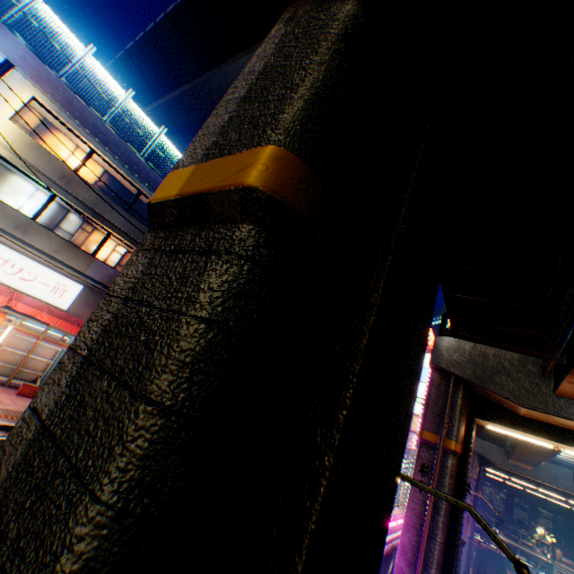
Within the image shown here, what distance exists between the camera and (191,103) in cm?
2611

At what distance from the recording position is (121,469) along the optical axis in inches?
45.9

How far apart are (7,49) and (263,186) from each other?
17.6 m

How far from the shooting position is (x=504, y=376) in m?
11.4

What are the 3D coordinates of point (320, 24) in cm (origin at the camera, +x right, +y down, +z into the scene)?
(28, -219, 240)

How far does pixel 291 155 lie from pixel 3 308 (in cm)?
1632

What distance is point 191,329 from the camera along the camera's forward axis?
1392mm

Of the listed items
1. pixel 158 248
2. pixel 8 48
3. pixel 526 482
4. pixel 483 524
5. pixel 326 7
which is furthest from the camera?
pixel 526 482

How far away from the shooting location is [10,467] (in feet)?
5.04

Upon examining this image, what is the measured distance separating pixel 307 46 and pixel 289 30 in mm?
764

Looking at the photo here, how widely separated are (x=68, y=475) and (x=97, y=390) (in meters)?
0.37

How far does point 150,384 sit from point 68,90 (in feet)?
59.4

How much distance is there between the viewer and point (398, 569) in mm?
10547

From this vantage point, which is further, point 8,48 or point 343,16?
point 8,48

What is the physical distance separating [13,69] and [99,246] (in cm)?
775

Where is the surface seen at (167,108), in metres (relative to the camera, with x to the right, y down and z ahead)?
(-11.55, -17.26, 27.69)

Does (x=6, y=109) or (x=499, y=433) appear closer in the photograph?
(x=6, y=109)

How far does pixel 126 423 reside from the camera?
49.7 inches

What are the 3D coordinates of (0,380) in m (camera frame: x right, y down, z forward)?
(-13.06, 4.27, 13.08)

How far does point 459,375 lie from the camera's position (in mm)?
12164

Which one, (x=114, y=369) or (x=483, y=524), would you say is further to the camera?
(x=483, y=524)

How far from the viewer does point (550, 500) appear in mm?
54406

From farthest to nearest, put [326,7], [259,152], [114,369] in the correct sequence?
[326,7], [259,152], [114,369]
